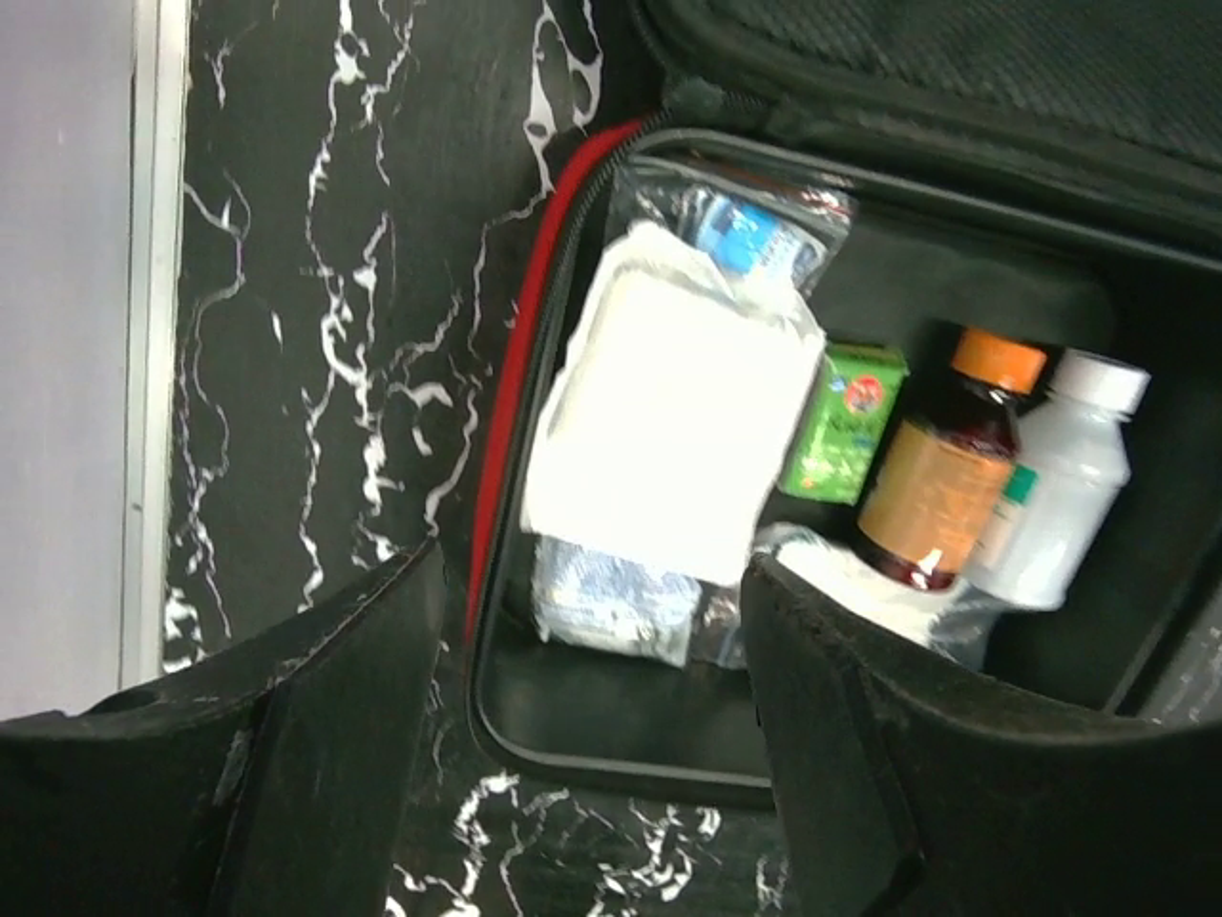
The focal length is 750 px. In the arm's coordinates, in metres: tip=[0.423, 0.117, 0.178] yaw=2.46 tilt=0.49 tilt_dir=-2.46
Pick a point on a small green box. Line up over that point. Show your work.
Small green box: at (860, 381)
Where the gripper would land: (558, 396)
Error right in the image ≈ 0.114 m
Error up in the image ≈ -0.003 m
Image right, in the arm's axes = (cos(yaw), sin(yaw)) = (cos(2.46), sin(2.46)) = (-0.777, 0.630)
Image up, in the arm's axes = (-sin(yaw), cos(yaw)) = (-0.630, -0.777)
Move = error right * image right + error up * image up = 0.114 * (-0.777, 0.630) + (-0.003) * (-0.630, -0.777) = (-0.087, 0.074) m
Goal = tip + move = (0.423, 0.117) + (-0.087, 0.074) = (0.336, 0.191) m
Length of the move = sqrt((-0.087)^2 + 0.074^2) = 0.114 m
Lined up before moving (within 0.02 m)? 0.114 >= 0.02, so no
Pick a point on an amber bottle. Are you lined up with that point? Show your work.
Amber bottle: at (951, 453)
Where the gripper would land: (558, 396)
Error right in the image ≈ 0.145 m
Error up in the image ≈ -0.026 m
Image right, in the arm's axes = (cos(yaw), sin(yaw)) = (cos(2.46), sin(2.46)) = (-0.777, 0.630)
Image up, in the arm's axes = (-sin(yaw), cos(yaw)) = (-0.630, -0.777)
Move = error right * image right + error up * image up = 0.145 * (-0.777, 0.630) + (-0.026) * (-0.630, -0.777) = (-0.096, 0.112) m
Goal = tip + move = (0.423, 0.117) + (-0.096, 0.112) = (0.327, 0.229) m
Length of the move = sqrt((-0.096)^2 + 0.112^2) = 0.148 m
Lined up (within 0.02 m)? 0.148 >= 0.02, so no
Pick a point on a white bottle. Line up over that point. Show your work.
White bottle: at (1072, 472)
Where the gripper would land: (558, 396)
Error right in the image ≈ 0.195 m
Error up in the image ≈ -0.036 m
Image right, in the arm's axes = (cos(yaw), sin(yaw)) = (cos(2.46), sin(2.46)) = (-0.777, 0.630)
Image up, in the arm's axes = (-sin(yaw), cos(yaw)) = (-0.630, -0.777)
Move = error right * image right + error up * image up = 0.195 * (-0.777, 0.630) + (-0.036) * (-0.630, -0.777) = (-0.129, 0.151) m
Goal = tip + move = (0.423, 0.117) + (-0.129, 0.151) = (0.294, 0.268) m
Length of the move = sqrt((-0.129)^2 + 0.151^2) = 0.199 m
Lined up before moving (within 0.02 m)? 0.199 >= 0.02, so no
